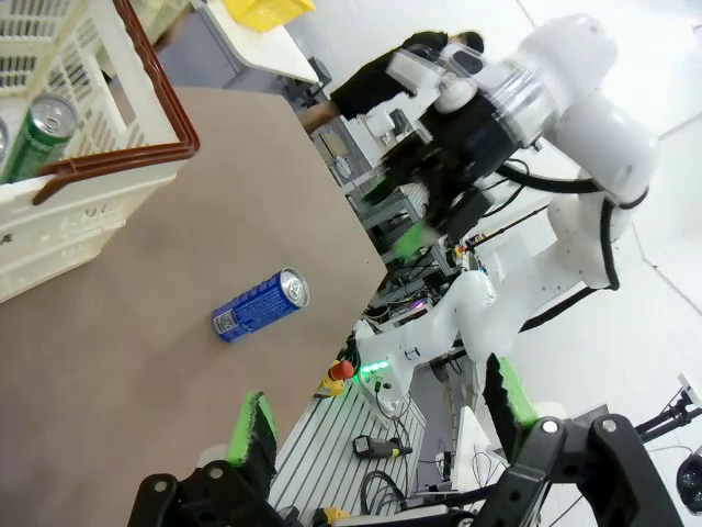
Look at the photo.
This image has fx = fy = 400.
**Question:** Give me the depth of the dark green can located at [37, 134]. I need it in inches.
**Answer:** 9.3

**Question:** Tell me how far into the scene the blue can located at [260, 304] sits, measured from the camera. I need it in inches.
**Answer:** 18.5

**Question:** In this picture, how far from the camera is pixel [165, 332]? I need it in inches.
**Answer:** 17.2

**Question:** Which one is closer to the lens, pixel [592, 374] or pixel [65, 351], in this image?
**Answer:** pixel [65, 351]

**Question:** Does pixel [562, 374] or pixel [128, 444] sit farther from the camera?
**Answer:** pixel [562, 374]

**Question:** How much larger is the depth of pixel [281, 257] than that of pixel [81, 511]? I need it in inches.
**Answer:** 18.4

